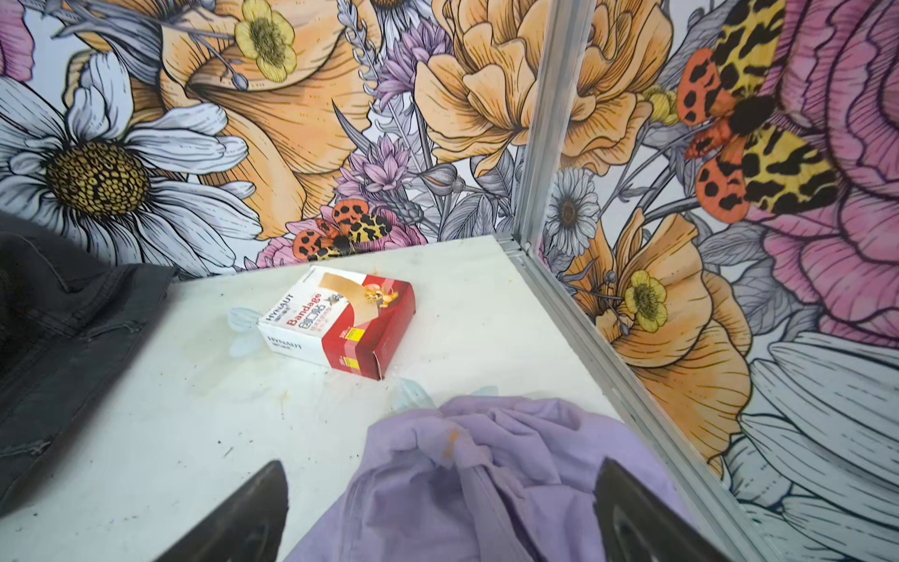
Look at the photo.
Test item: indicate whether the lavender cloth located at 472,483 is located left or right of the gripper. right
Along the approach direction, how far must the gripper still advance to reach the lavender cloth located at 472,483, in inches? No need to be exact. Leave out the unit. 2
